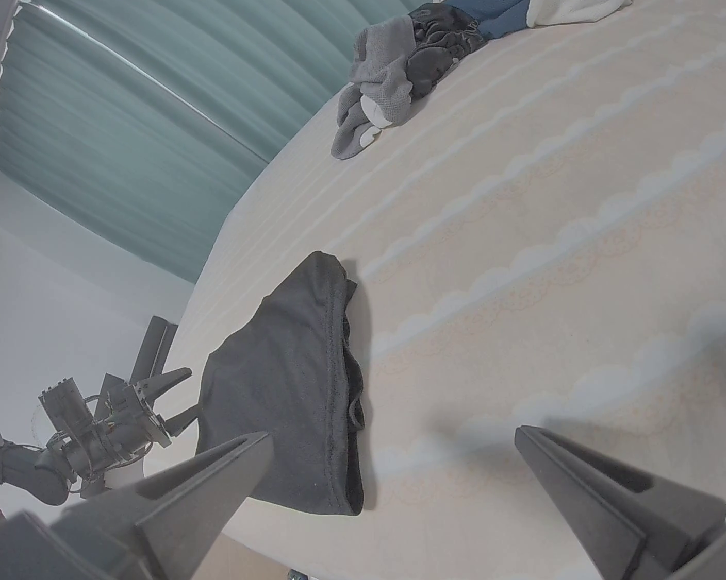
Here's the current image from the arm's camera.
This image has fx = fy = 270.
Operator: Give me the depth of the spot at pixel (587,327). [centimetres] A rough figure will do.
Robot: 9 cm
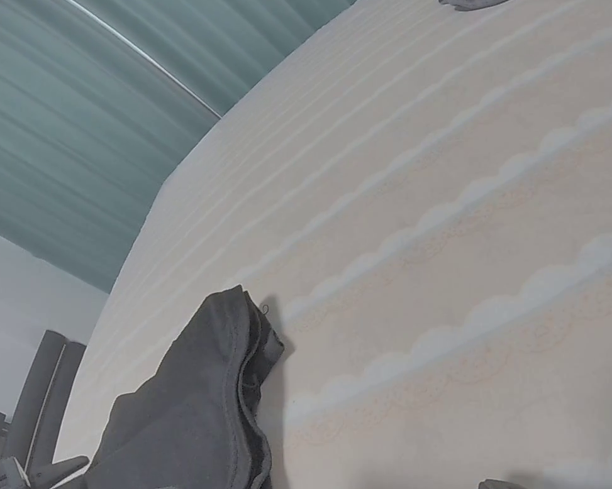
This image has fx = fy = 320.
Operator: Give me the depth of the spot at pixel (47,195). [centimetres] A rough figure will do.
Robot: 177 cm
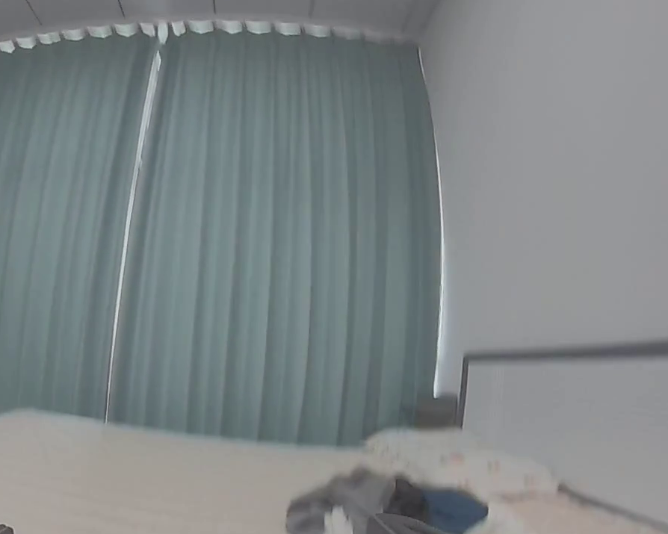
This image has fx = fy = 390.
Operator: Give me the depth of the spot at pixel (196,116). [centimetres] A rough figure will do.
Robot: 209 cm
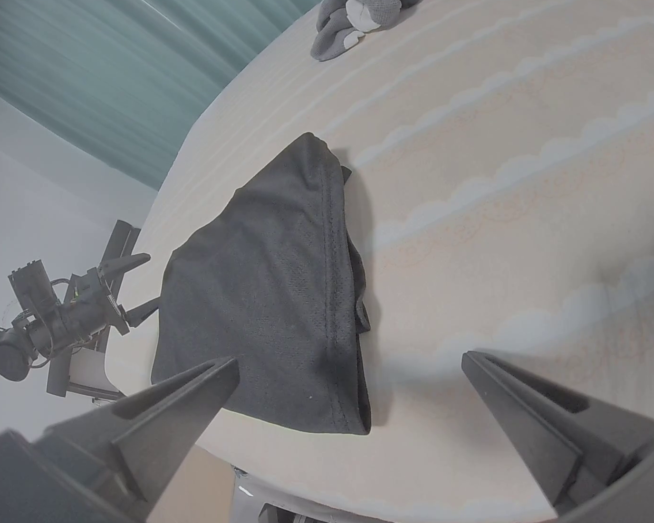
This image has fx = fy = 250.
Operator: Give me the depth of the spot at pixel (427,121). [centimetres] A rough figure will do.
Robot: 15 cm
